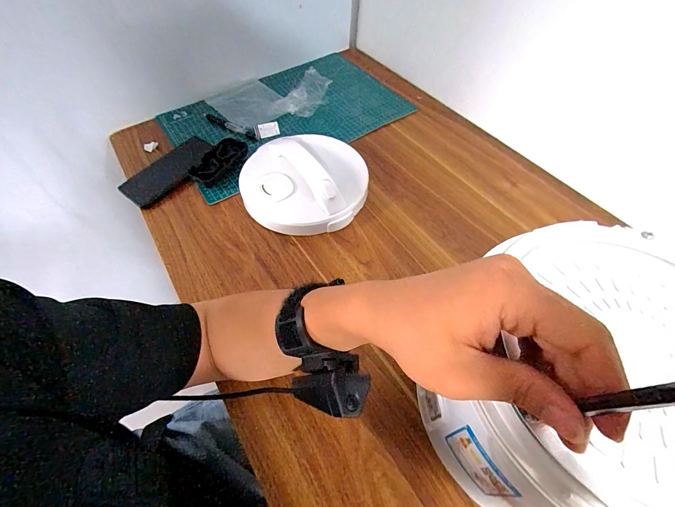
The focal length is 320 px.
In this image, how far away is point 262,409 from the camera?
34.8 cm

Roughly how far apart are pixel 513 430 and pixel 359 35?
0.881 metres

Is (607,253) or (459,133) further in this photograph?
(459,133)

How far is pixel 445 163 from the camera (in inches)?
22.47

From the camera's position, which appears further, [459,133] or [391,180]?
[459,133]

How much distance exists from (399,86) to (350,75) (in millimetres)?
110

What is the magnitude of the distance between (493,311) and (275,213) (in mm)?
380

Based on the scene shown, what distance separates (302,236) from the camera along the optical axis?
0.480 m

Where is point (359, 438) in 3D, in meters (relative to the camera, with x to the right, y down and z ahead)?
(0.023, 0.191, 0.334)

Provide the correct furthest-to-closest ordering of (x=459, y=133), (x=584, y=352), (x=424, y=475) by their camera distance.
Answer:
(x=459, y=133) → (x=424, y=475) → (x=584, y=352)

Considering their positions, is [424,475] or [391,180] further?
[391,180]

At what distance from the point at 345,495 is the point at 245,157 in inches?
19.40

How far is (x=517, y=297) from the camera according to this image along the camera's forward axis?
0.458ft

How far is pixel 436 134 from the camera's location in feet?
1.999

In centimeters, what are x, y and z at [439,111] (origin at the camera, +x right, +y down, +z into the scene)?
(20.5, -28.5, 65.1)

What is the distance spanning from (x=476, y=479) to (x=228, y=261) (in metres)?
0.373

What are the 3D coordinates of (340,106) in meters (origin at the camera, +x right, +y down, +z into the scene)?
(0.006, -0.290, 0.639)

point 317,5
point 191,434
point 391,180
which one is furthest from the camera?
point 317,5

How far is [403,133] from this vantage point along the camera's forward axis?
61.0 cm

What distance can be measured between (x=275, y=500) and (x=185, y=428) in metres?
0.205

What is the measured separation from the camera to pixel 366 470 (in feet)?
1.047

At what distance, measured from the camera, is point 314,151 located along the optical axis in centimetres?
55.0

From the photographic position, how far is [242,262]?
0.460 meters
